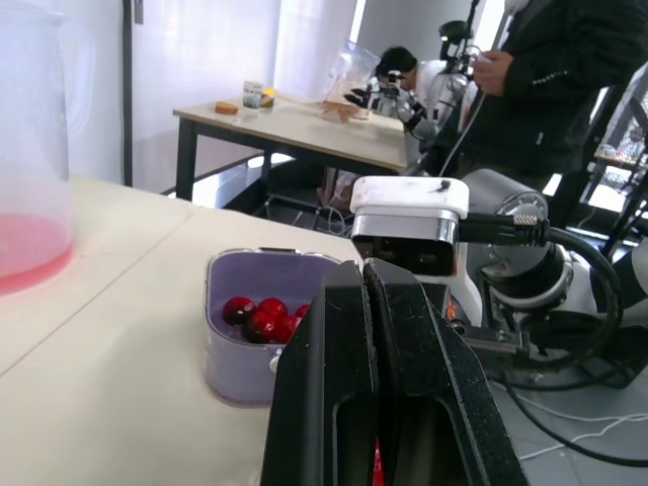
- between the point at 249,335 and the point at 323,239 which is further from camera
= point at 323,239
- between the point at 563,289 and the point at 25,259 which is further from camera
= point at 25,259
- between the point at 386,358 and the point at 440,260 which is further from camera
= point at 440,260
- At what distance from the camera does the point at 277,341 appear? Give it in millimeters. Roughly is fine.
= 363
